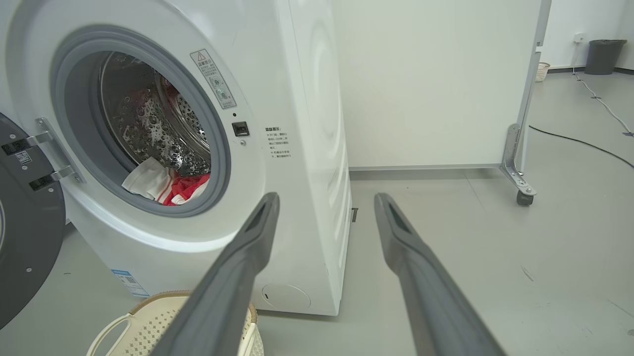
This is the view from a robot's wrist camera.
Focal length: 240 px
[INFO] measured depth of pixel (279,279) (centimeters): 46.8
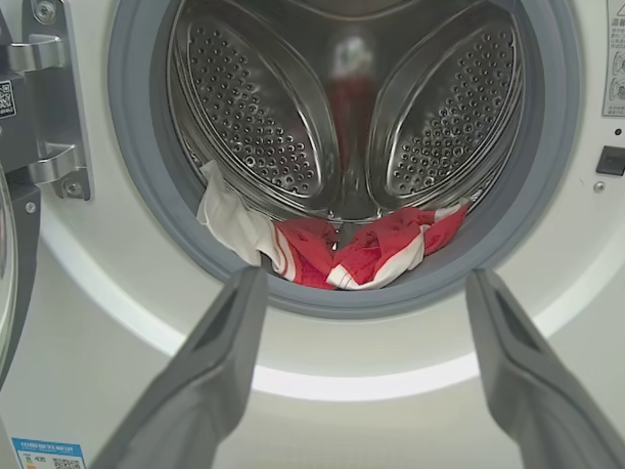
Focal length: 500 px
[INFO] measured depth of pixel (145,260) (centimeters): 38.9
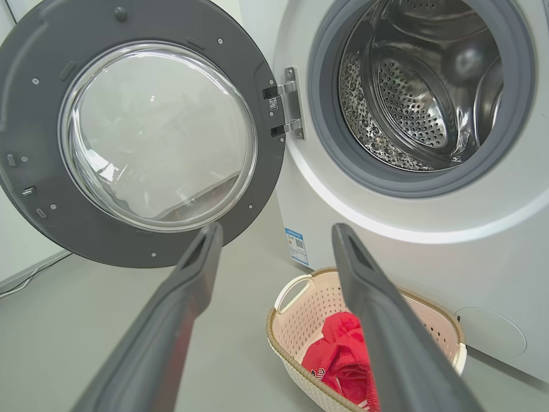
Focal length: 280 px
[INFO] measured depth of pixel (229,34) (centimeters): 41.6
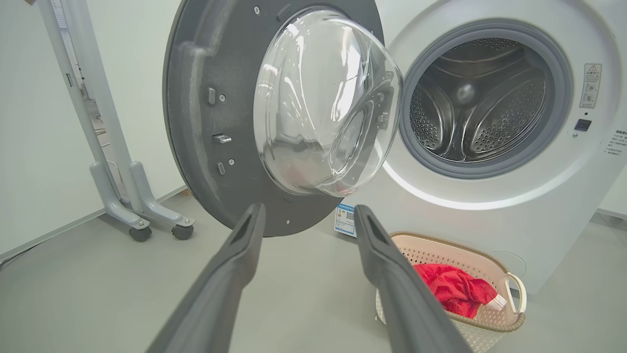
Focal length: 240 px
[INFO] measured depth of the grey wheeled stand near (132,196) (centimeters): 71.2
